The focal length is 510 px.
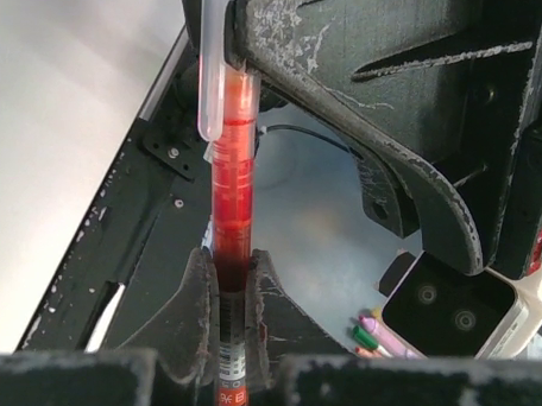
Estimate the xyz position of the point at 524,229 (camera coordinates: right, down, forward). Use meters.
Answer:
(0.076, 0.008, 0.158)

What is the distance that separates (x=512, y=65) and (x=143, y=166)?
42.2 centimetres

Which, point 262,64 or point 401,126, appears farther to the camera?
point 401,126

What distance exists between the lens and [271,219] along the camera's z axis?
0.618m

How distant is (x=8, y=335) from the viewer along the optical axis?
1.264 feet

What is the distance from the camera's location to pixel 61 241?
0.434 m

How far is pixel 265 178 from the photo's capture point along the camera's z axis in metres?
0.631

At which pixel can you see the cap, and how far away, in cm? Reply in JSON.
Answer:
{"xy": [224, 29], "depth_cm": 10.5}

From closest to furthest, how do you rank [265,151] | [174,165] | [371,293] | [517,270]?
1. [517,270]
2. [174,165]
3. [265,151]
4. [371,293]

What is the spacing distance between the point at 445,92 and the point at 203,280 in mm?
84

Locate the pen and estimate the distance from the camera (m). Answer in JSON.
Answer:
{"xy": [234, 189], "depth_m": 0.121}

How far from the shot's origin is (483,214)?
16.1 centimetres

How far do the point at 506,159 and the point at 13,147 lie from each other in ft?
1.323

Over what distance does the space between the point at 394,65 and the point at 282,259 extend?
19.60 inches

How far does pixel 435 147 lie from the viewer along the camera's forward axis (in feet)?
0.490

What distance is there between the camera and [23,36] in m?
0.461

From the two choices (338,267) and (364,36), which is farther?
(338,267)

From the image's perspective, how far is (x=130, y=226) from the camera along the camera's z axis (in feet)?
1.579

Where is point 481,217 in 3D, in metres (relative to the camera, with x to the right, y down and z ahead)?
(0.065, 0.005, 0.162)
